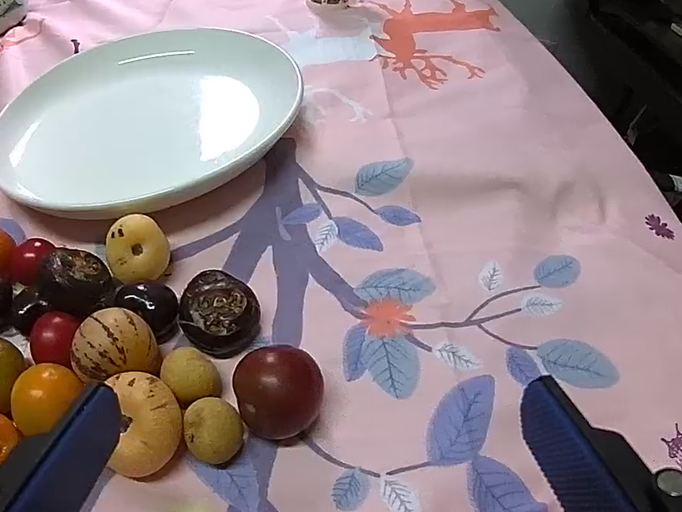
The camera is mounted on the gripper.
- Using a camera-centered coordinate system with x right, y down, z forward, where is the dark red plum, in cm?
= (-1.8, 5.9, 18.8)
